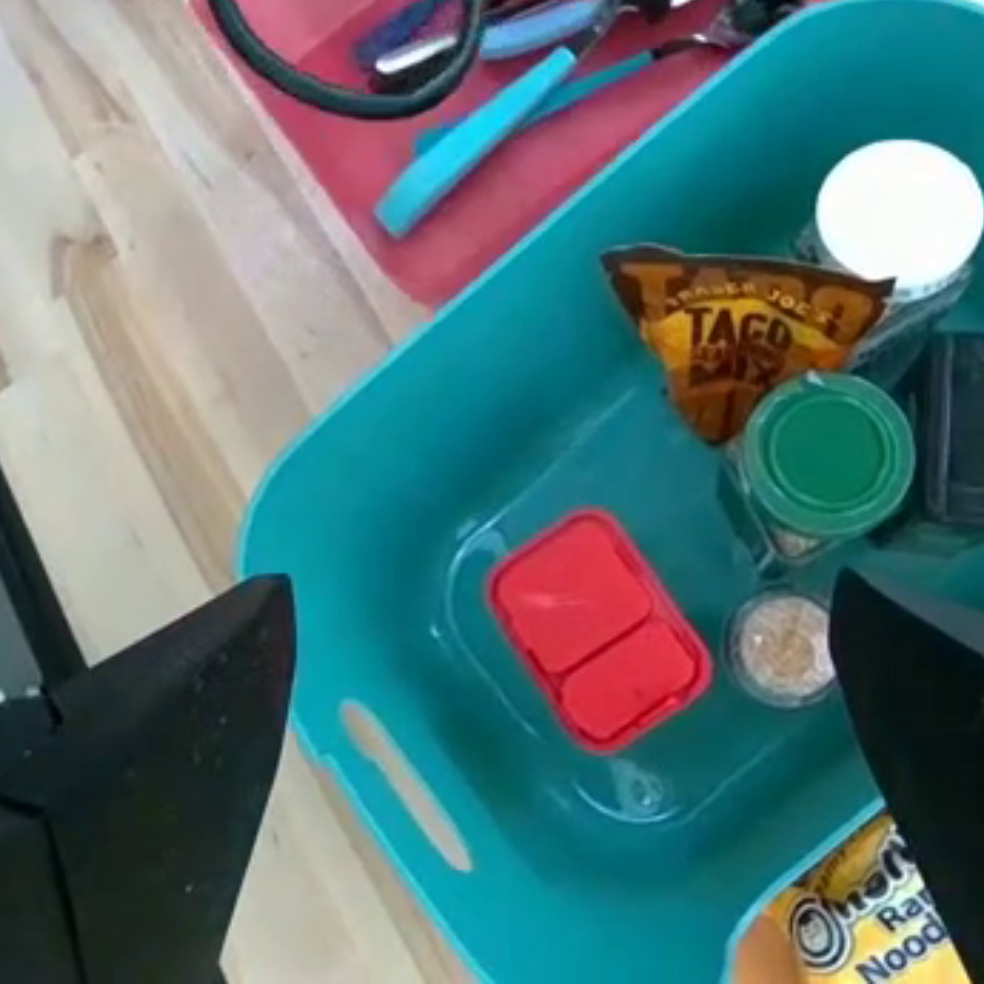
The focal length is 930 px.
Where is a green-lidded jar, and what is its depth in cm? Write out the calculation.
Position in the image: (822, 452)
Edge pixels: (779, 389), (853, 537)
Apparent size = √((853 − 779)² + (537 − 389)²) = 165 px
Physical size ≈ 4.4 cm
Distance from the camera = focal length × physical size / apparent size = 930 × 4.4 / 165 = 24.8 cm
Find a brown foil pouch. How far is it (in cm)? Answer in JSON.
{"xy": [745, 318], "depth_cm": 28.4}
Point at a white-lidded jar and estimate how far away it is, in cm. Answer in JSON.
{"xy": [897, 212], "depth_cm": 26.0}
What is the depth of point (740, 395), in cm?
32.9
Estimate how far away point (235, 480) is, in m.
0.40
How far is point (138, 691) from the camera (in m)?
0.07
